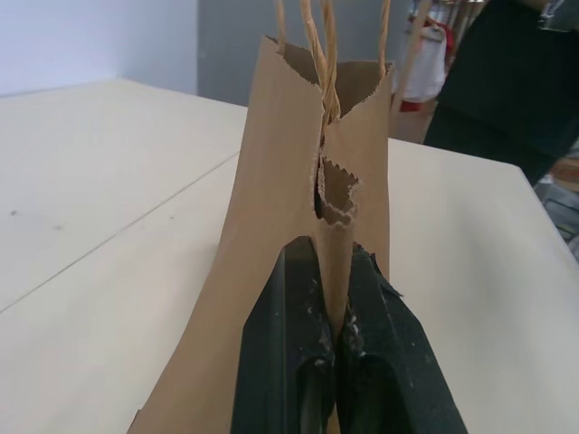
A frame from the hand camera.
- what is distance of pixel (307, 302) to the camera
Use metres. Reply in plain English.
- The estimated depth of pixel (307, 302) from the camera is 0.062 metres.
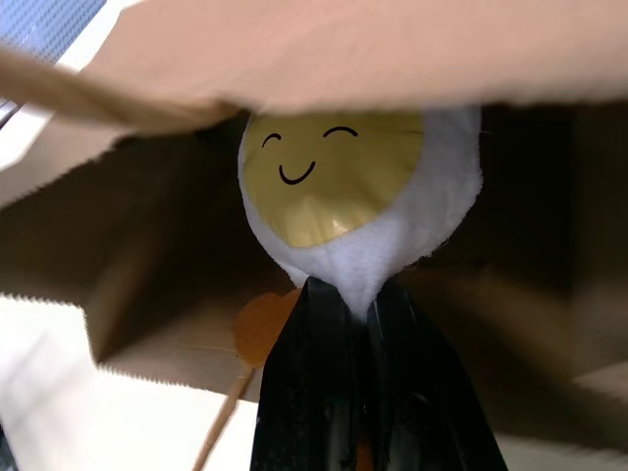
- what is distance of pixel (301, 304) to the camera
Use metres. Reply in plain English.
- The estimated depth of pixel (301, 304) from the camera is 0.076 metres.
